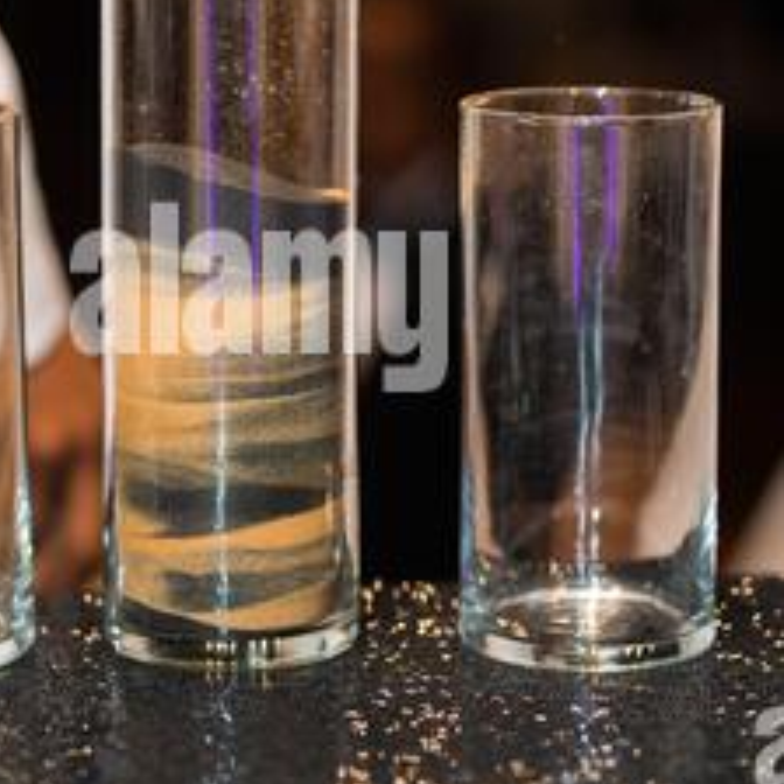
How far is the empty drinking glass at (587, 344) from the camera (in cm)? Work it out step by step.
Edge pixels: (587, 86), (587, 671)
Actual span ≈ 17.0 cm
Apparent span = 671 − 86 = 585 px
Focal length ≈ 3850 px
Distance = focal length × actual span ÷ apparent span = 3850 × 17.0 ÷ 585 = 111.9 cm
